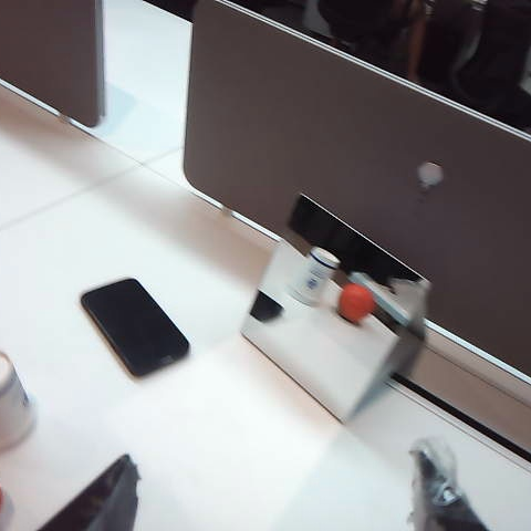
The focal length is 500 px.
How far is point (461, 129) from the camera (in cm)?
62.5
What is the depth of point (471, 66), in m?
3.01
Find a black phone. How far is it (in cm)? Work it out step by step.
Location: (144, 336)
Edge pixels: (109, 343), (158, 307)
Size in the image = √((158 − 109)² + (343 − 307)²) = 61 px
Actual size ≈ 8.0 cm
Distance = focal length × actual size ÷ size in the image = 500 × 8.0 ÷ 61 = 65.6 cm
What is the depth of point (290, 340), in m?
0.67
